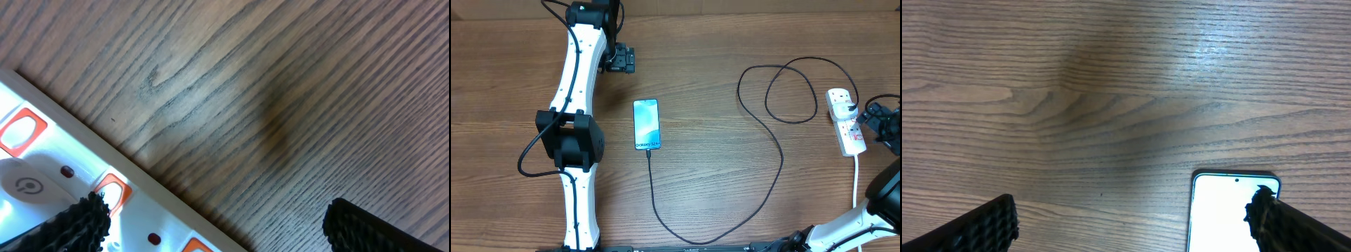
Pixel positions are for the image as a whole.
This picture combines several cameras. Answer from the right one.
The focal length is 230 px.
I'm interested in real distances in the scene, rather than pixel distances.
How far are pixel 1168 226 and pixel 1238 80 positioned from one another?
6.25 inches

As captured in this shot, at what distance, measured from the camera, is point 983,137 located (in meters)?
0.230

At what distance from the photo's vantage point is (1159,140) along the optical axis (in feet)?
0.688

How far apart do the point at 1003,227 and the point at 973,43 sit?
0.187 metres

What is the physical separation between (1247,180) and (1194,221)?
2.60 inches

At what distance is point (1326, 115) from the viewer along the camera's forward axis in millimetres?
187

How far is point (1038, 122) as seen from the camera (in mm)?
219

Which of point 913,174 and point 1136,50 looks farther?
point 913,174

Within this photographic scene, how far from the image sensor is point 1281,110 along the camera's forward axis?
7.46 inches

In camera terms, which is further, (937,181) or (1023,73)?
(937,181)

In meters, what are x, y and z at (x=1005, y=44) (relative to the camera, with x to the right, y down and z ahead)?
(-0.108, -0.073, 0.200)

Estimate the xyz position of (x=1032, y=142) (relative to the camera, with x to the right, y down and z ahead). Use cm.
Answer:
(-9.4, 1.6, 22.6)

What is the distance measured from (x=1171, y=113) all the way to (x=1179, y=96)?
16 mm

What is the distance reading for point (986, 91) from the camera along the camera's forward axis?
0.705 feet

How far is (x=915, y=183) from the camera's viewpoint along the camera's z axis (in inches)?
10.18

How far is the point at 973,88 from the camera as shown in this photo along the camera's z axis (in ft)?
0.707

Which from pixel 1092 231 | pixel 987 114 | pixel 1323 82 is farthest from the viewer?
pixel 1092 231

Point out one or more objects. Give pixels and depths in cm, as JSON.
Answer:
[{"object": "phone", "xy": [1224, 216], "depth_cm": 22.1}]
